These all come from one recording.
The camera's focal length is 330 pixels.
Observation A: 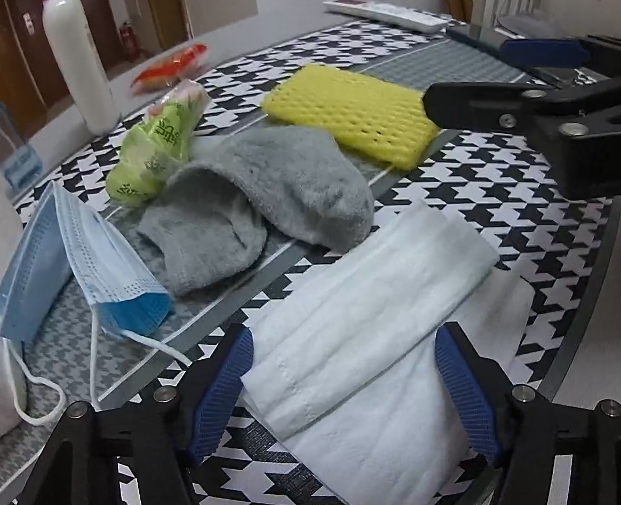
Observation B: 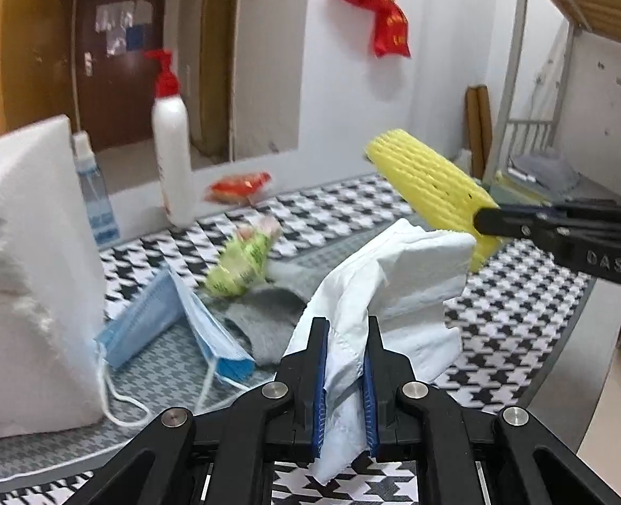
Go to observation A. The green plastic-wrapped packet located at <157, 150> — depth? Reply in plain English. 15.4cm.
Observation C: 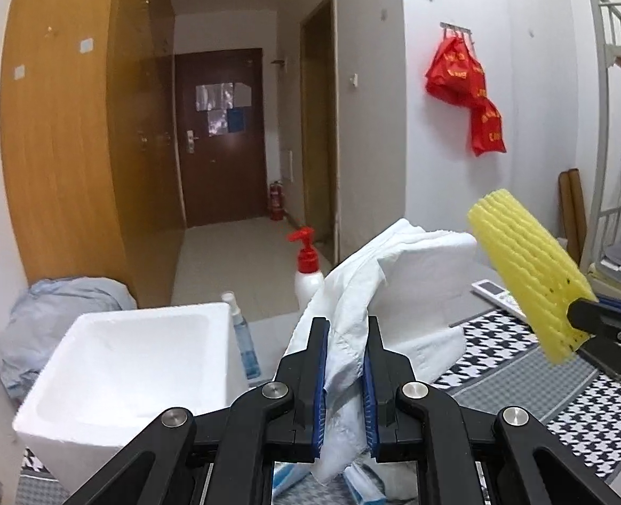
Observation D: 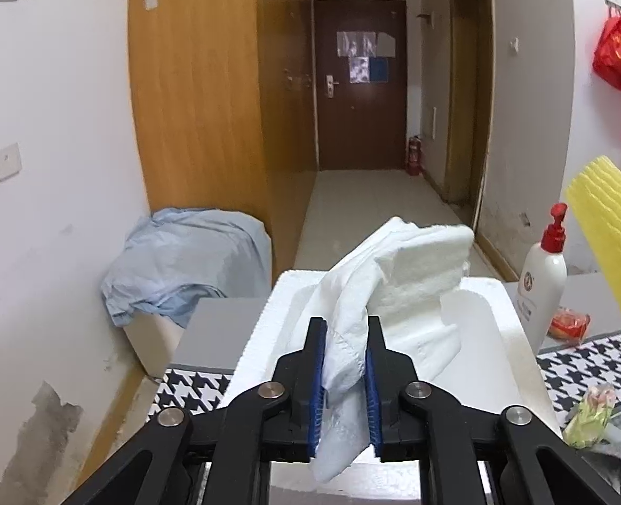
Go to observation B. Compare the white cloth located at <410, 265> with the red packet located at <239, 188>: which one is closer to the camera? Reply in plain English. The closer one is the white cloth.
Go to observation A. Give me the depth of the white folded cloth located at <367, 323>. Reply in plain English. It's 11.4cm away.
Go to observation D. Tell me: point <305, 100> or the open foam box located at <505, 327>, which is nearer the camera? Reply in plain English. It's the open foam box located at <505, 327>.
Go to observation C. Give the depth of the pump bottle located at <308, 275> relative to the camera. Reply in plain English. Maybe 39.9cm.
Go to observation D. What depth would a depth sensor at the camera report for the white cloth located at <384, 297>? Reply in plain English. 12.5cm.
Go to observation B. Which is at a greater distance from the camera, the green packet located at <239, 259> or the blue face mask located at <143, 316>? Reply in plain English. That's the green packet.
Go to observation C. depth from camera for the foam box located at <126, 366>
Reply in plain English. The camera is 30.5cm from the foam box located at <126, 366>.
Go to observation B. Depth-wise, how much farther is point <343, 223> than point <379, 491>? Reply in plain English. Around 23.8cm deeper.
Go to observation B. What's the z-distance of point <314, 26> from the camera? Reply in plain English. Looks like 116.2cm.
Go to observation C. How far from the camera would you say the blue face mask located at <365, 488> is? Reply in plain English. Its depth is about 23.9cm.
